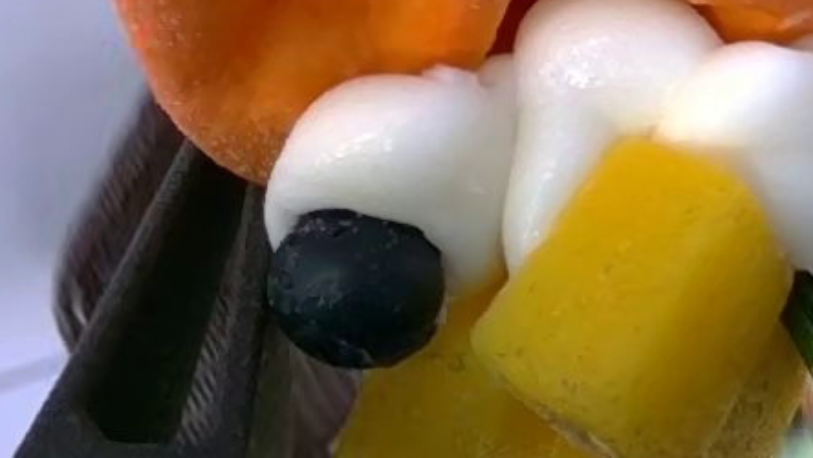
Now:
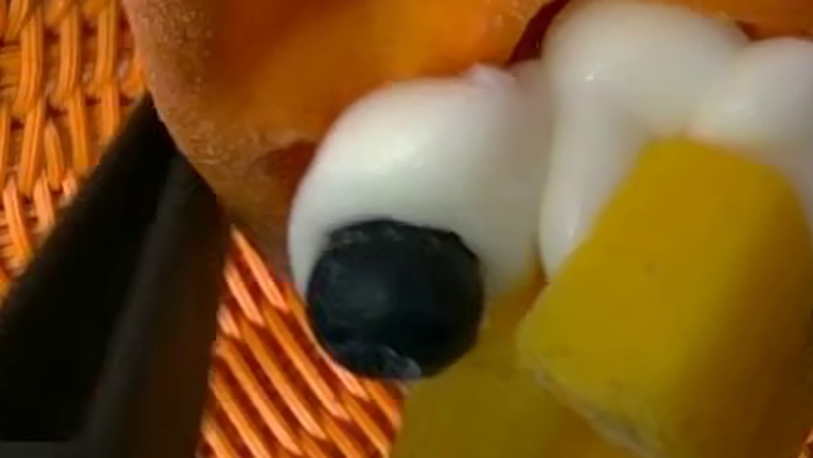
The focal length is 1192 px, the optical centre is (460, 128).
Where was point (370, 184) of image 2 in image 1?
moved
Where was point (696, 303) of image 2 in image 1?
moved
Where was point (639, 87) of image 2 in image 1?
moved
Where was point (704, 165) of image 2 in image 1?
moved
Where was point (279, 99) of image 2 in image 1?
moved
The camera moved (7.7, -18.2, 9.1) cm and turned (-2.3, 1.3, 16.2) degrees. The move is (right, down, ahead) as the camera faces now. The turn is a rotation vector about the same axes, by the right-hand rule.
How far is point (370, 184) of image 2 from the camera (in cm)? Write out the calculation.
Match in image 1: it moved, so can't triangulate
Depth ≈ 8.5 cm
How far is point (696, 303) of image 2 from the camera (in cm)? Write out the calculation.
Match in image 1: it moved, so can't triangulate
Depth ≈ 8.0 cm
